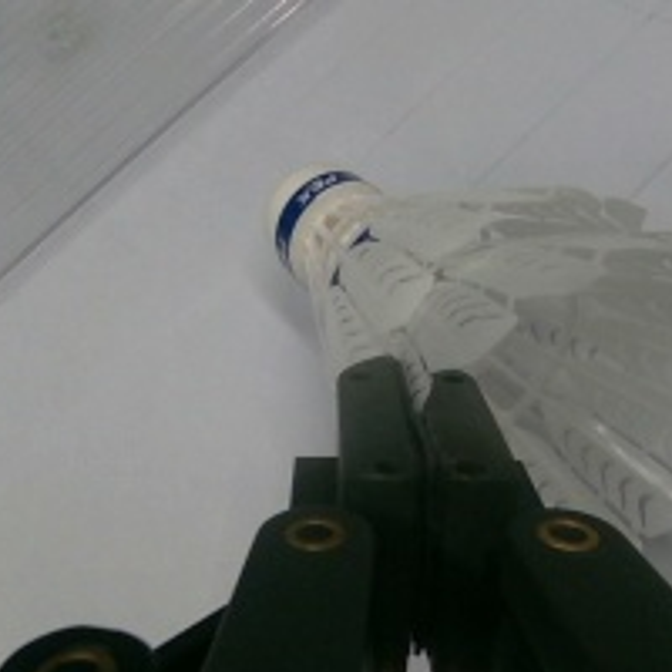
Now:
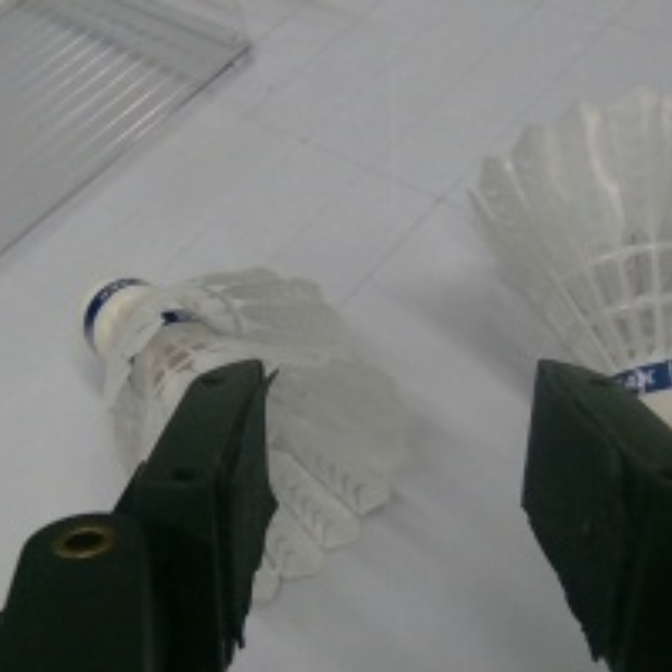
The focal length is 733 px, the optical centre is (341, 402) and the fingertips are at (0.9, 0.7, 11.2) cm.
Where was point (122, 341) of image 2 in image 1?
[334, 262]
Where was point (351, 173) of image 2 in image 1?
[628, 21]
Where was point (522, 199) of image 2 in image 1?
out of view
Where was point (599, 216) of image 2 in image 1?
out of view
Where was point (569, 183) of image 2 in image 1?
out of view
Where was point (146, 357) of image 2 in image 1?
[381, 283]
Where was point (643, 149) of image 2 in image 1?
out of view
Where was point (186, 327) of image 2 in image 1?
[425, 251]
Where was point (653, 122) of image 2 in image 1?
out of view
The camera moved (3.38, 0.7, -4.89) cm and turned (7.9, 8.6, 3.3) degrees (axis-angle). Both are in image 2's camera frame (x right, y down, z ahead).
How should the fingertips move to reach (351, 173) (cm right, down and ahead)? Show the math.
In image 1: (628, 21)
Lens distortion: small
Without the rotation = (628, 21) rotated by (-7.9, -8.6, -3.3) degrees = (478, 143)
Parallax in x = 478 - 351 = 127 px
Pixels from centre = 478 - 341 = 137 px
Depth = (focal length × move right - pixels from centre × move ahead) / parallax = (733 × 3.38 - 137 × (-4.89)) / 127 = (2477.54 - (-669.93)) / 127 = 3147.47 / 127 = 24.8 cm
Right of the camera = (x - centre x) × depth / focal length = (351 - 341) × 24.8 / 733 = 0.3 cm
Down from the camera = (y - centre y) × depth / focal length = (173 - 402) × 24.8 / 733 = -7.7 cm
From the fingertips = (right, down, depth) - fingertips = (0.3, -7.7, 24.8) - (0.9, 0.7, 11.2) = (-0.6, -8.4, 13.6) cm
Is that point where the fingertips would close? no
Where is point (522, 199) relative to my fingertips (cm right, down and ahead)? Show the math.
In image 1: out of view, so can't triangulate
Depth by eye ≈ 16.7 cm
Right of the camera = (x - centre x) × depth / focal length = (522 - 341) × 16.7 / 733 = 4.1 cm
Down from the camera = (y - centre y) × depth / focal length = (199 - 402) × 16.7 / 733 = -4.6 cm
From the fingertips = (right, down, depth) - fingertips = (4.1, -4.6, 16.7) - (0.9, 0.7, 11.2) = (3.2, -5.3, 5.5) cm
Is that point where the fingertips would close? no
